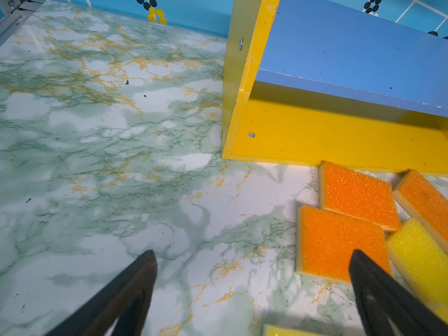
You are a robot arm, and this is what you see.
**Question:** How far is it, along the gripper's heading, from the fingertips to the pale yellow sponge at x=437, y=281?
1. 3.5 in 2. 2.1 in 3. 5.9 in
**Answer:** 1

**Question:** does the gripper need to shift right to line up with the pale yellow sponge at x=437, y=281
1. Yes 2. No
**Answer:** 1

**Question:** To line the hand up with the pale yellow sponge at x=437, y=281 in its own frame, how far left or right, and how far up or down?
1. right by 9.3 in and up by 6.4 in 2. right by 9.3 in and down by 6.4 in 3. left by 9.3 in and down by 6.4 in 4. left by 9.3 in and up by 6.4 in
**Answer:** 2

